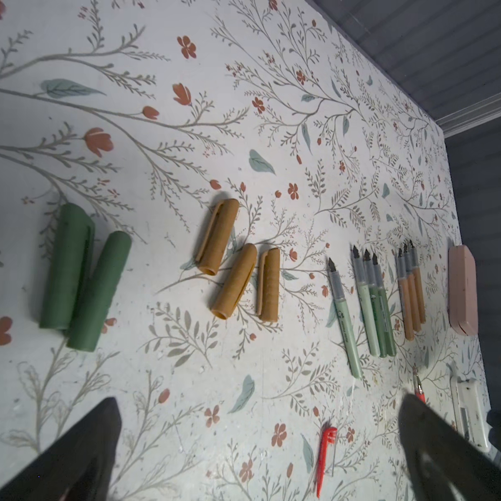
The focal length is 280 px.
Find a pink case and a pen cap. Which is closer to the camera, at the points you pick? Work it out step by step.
Pink case: pixel (459, 256), depth ≈ 56.6 cm
Pen cap: pixel (234, 287), depth ≈ 19.9 cm
Compare the depths: 19.9 < 56.6
Closer: pen cap
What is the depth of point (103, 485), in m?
0.085
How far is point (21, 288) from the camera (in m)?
0.132
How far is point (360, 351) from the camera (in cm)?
31.6
